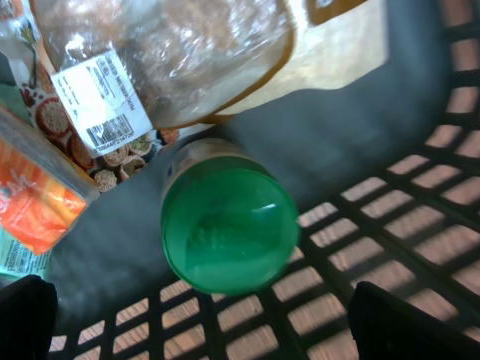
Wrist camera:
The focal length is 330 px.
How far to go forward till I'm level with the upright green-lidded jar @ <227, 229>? Approximately 2.2 inches.
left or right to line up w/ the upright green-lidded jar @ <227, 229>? From what I can see, right.
